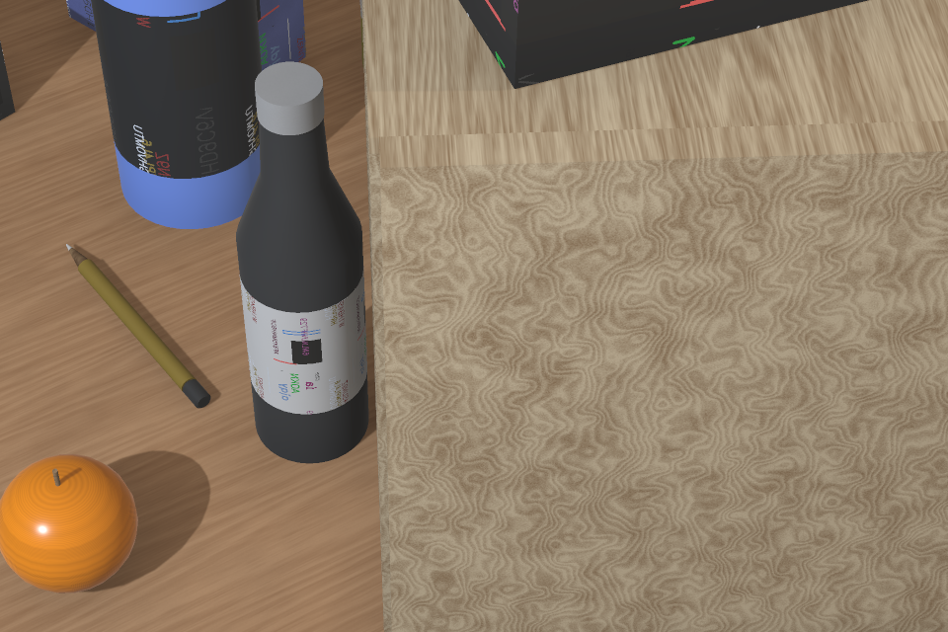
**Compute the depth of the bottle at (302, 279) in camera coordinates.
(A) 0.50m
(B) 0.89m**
(B)

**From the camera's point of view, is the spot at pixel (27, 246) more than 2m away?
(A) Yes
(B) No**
(B)

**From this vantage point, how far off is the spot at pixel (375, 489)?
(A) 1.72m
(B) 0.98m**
(B)

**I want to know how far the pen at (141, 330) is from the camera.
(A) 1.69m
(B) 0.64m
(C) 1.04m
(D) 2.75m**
(C)

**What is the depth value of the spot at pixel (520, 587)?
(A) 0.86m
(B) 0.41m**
(A)

